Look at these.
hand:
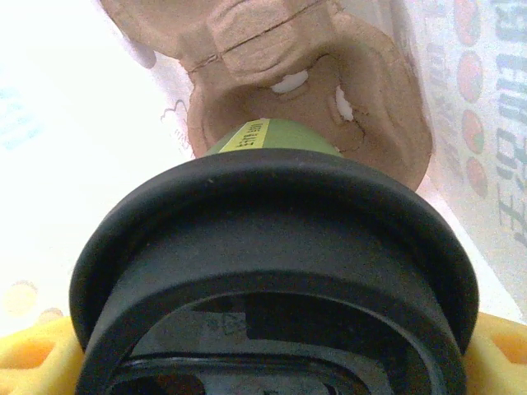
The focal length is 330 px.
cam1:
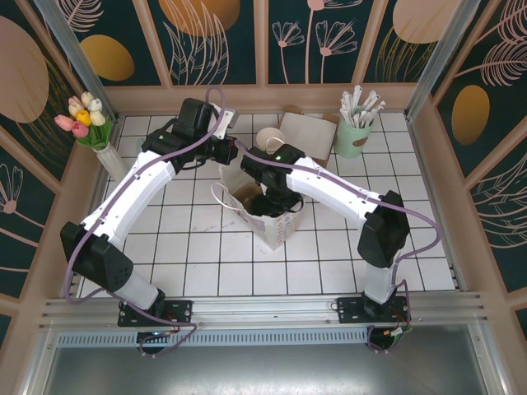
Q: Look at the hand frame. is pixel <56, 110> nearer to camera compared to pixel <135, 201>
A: no
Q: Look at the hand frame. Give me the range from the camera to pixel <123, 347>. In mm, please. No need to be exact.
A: approx. 59 mm
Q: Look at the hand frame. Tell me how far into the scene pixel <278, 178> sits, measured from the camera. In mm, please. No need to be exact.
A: approx. 63 mm
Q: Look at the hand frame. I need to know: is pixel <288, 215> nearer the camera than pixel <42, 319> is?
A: yes
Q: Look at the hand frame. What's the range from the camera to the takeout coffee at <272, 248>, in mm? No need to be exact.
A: approx. 59 mm
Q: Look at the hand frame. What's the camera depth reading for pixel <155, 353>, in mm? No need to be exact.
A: approx. 68 mm
